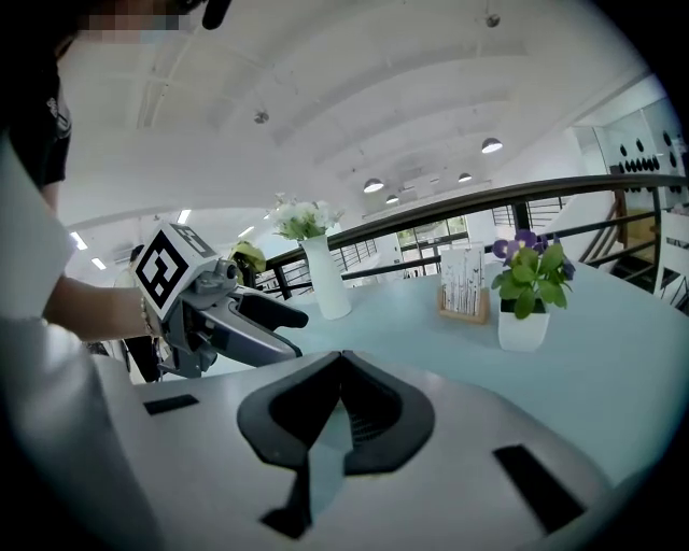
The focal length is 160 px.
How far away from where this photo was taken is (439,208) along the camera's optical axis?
58.1 centimetres

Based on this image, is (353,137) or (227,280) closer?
(227,280)

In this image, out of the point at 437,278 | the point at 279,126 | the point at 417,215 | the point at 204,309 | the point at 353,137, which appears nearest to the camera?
the point at 204,309

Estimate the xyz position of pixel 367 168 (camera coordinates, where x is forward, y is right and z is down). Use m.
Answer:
(4.257, 0.698, -2.988)

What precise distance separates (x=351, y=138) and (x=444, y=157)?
9.187ft

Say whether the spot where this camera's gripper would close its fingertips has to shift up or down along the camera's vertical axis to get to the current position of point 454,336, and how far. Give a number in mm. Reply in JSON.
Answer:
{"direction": "down", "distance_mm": 59}

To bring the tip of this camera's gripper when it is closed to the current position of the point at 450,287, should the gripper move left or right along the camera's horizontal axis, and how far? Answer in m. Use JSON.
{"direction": "right", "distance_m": 0.225}

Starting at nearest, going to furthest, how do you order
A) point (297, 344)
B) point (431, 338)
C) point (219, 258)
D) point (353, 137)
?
1. point (219, 258)
2. point (431, 338)
3. point (297, 344)
4. point (353, 137)

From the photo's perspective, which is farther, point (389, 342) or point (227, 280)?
point (389, 342)

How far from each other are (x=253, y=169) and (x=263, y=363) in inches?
143.55

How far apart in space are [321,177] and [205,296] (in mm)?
4833

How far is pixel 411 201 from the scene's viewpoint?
219.30 inches

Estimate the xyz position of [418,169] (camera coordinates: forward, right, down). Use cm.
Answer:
(424.9, 227.9, -310.4)

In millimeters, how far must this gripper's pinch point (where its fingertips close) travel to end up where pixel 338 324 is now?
319

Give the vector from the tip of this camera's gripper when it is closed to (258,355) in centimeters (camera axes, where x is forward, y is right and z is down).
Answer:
(1.0, -6.3, 1.7)

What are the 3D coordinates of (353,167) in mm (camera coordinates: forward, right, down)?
(4160, 283, -2943)

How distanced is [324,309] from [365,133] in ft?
14.274

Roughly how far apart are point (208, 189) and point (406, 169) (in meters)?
5.028

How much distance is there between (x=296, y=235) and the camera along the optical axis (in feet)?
1.337

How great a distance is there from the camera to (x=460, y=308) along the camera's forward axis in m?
0.278

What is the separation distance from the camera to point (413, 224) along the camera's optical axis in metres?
0.660

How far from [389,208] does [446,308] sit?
252.07 inches

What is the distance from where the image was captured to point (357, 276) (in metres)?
0.877

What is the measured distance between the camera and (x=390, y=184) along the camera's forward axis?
4.924 meters

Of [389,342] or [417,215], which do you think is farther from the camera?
[417,215]

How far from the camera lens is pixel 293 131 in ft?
8.593

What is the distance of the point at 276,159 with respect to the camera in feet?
9.684
